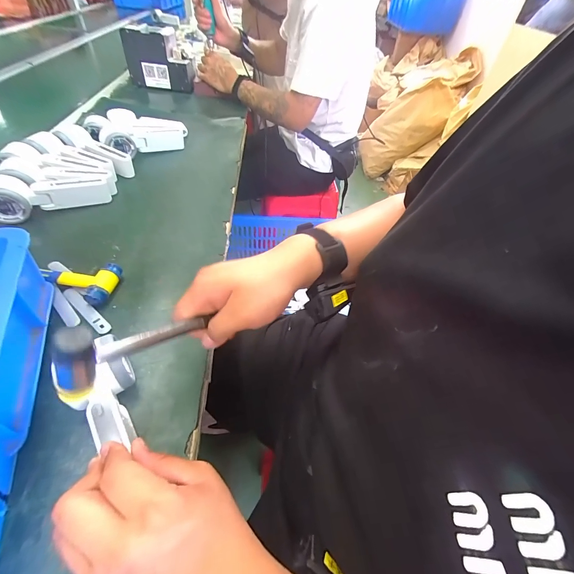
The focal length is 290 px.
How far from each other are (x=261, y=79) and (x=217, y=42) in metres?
0.32

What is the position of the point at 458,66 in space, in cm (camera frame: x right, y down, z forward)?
(125.7, -162.1, 212.5)

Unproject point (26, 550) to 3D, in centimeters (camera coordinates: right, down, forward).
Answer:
(-20.1, 20.3, 22.3)

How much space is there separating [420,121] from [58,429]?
2.39 m

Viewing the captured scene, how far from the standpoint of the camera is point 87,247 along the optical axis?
0.43m

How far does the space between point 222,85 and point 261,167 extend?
25.8 cm

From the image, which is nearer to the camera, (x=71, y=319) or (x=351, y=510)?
(x=351, y=510)

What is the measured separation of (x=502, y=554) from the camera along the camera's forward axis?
12.8 centimetres

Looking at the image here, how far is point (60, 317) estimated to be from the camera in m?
0.35

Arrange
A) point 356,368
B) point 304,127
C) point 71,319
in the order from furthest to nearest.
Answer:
point 304,127, point 71,319, point 356,368

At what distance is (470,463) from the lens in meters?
0.15

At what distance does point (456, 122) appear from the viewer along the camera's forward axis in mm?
1727

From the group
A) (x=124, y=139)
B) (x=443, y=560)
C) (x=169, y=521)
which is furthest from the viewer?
(x=124, y=139)

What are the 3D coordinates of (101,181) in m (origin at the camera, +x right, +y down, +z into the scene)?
(-0.317, -0.181, 0.497)

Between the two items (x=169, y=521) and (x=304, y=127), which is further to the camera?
(x=304, y=127)

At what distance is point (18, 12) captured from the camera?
140.1 cm

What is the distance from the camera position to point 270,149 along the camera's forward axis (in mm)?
1018

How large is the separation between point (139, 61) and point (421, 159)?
1.80 metres

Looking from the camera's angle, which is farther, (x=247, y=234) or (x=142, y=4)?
(x=142, y=4)

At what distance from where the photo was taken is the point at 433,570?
147 millimetres

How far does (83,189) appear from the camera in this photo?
0.48 m

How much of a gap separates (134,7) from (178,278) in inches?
91.09

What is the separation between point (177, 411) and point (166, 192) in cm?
45.9
